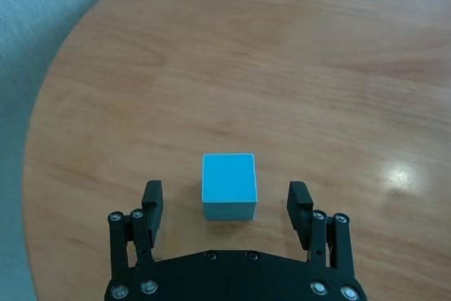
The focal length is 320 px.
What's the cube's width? About 3.0 cm.
